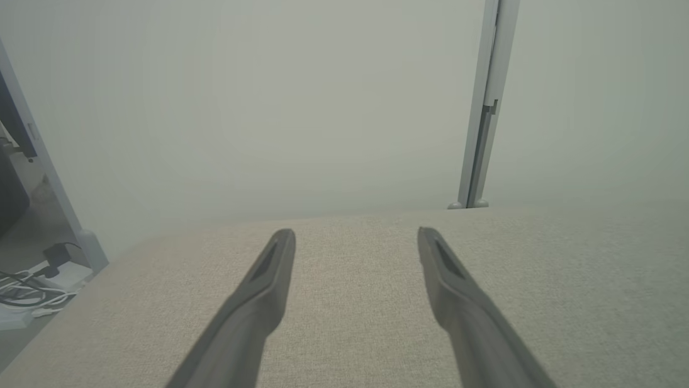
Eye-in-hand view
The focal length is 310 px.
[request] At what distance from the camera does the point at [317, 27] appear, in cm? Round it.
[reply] 65 cm
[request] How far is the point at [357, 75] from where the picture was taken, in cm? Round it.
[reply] 69 cm
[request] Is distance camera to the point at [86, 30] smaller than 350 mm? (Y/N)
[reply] N
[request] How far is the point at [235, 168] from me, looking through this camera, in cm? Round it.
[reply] 75 cm
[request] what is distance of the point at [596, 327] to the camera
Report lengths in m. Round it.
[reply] 0.27 m
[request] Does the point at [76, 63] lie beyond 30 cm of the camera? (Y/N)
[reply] Y
